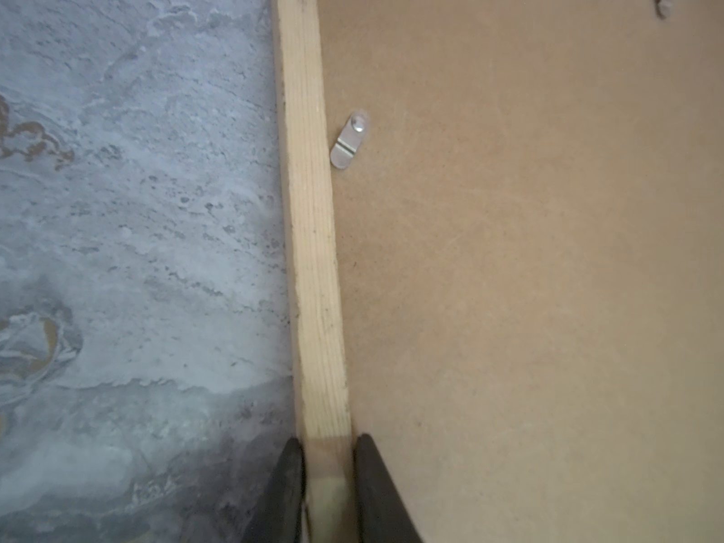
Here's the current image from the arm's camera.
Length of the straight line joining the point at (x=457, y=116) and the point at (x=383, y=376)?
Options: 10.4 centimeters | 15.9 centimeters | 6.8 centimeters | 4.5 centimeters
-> 10.4 centimeters
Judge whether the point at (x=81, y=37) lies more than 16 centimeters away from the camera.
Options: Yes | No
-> No
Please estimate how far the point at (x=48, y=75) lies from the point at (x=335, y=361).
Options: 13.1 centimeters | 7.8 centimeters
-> 13.1 centimeters
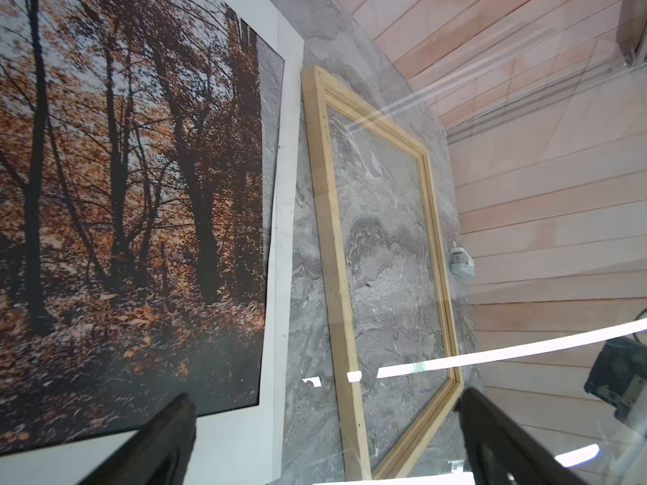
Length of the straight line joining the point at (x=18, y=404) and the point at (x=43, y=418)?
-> 1.1 centimeters
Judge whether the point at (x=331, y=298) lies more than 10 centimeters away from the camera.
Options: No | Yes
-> Yes
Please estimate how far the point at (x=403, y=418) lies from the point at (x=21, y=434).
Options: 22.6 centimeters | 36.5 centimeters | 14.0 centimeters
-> 36.5 centimeters
